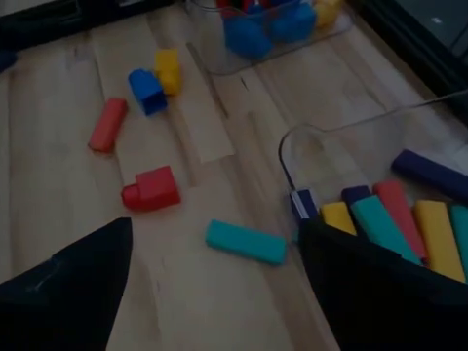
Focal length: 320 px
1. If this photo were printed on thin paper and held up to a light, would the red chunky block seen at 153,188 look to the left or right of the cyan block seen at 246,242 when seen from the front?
left
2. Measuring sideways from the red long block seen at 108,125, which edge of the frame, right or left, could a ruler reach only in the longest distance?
right
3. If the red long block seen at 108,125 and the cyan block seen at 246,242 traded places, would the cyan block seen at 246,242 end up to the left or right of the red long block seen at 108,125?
left
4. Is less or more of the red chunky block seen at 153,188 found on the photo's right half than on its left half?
less
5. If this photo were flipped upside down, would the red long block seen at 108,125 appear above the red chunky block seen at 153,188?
no
